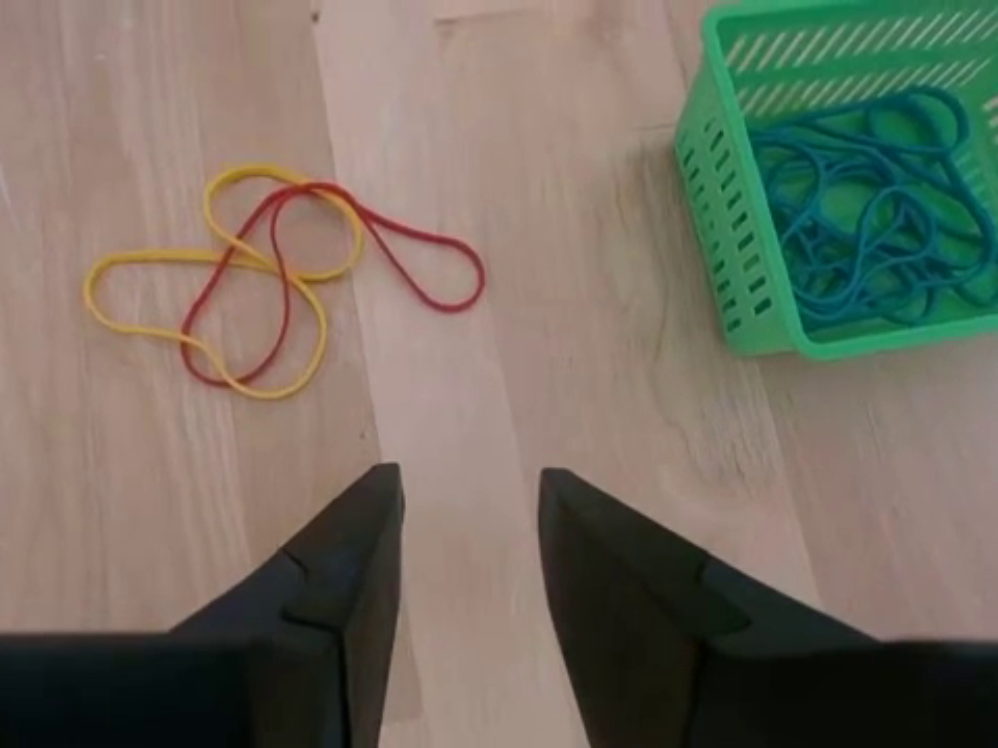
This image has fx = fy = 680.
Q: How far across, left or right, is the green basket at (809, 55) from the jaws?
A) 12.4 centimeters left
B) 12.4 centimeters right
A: B)
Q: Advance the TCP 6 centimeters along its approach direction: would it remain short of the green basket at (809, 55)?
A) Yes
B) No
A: A)
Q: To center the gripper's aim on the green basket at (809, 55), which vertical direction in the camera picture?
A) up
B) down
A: A)
